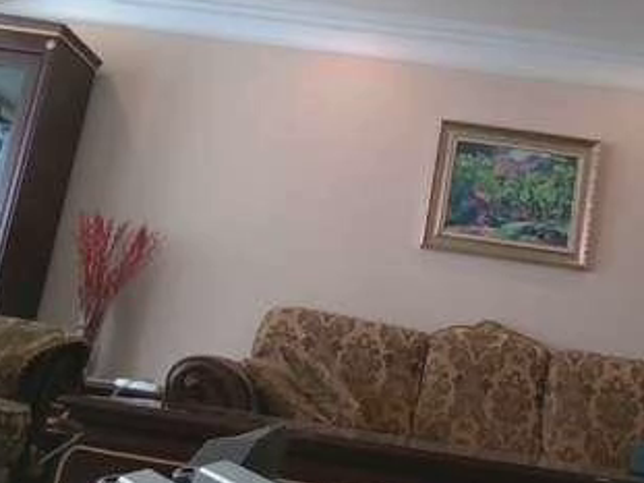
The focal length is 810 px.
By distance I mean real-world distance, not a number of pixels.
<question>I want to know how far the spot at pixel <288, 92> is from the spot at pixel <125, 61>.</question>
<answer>0.84 metres</answer>
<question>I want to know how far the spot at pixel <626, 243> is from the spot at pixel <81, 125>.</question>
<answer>2.67 metres</answer>
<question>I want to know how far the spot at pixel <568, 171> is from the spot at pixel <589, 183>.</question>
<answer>0.11 metres</answer>
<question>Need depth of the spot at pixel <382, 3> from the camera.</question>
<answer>3.92 metres</answer>
